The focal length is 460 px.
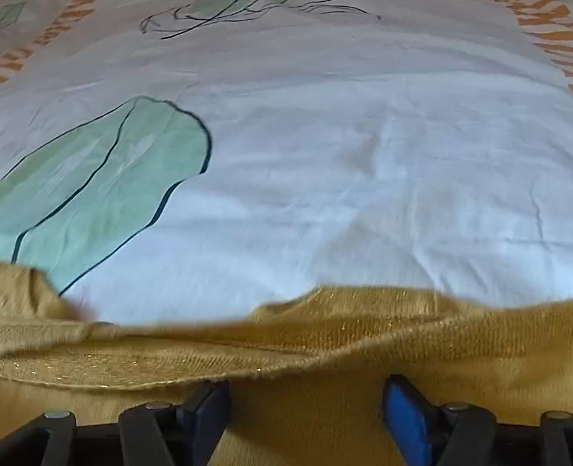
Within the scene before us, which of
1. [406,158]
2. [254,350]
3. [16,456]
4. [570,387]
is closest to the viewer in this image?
[16,456]

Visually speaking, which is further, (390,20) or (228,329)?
(390,20)

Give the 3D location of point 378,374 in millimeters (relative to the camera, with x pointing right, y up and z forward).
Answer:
(29, -45, 139)

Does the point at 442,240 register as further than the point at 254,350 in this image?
Yes

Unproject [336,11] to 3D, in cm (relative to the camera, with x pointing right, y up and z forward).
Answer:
(5.6, 26.6, 50.6)

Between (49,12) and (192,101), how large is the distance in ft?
2.47

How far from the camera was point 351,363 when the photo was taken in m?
0.14

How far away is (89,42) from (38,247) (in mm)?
517

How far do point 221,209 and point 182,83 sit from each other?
0.730ft

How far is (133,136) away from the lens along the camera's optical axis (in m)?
0.36

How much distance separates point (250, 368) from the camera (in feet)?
0.49

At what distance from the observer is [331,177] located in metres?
0.26

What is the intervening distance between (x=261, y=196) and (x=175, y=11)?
56.4 centimetres

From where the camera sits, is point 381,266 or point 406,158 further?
point 406,158

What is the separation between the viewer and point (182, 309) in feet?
0.67

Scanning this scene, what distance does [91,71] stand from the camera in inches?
21.17

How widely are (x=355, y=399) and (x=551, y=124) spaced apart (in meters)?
0.23

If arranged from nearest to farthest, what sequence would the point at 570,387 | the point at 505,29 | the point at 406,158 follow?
the point at 570,387 → the point at 406,158 → the point at 505,29

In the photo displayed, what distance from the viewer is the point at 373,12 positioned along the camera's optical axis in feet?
1.59

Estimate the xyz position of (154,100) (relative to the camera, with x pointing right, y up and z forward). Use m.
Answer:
(-0.123, 0.125, 0.407)

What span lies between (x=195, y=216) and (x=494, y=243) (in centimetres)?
15.8

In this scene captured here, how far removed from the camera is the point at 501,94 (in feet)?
0.98

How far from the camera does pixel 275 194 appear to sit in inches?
10.06
